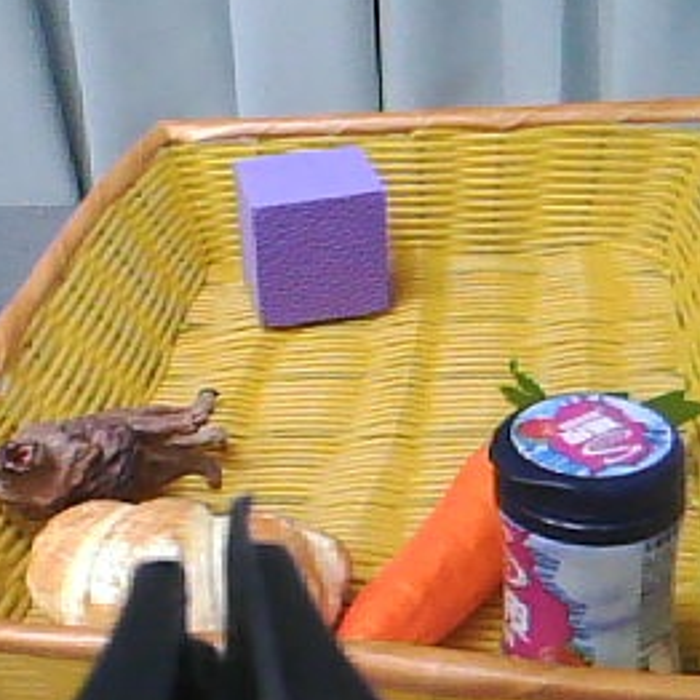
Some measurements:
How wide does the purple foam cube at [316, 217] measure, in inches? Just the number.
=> 2.4
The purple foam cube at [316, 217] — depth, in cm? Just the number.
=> 56.8
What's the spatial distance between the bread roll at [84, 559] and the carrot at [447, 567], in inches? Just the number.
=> 4.1
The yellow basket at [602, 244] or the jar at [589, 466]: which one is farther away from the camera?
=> yellow basket
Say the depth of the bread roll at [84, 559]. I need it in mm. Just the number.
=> 376
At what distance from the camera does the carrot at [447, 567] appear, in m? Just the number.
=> 0.383
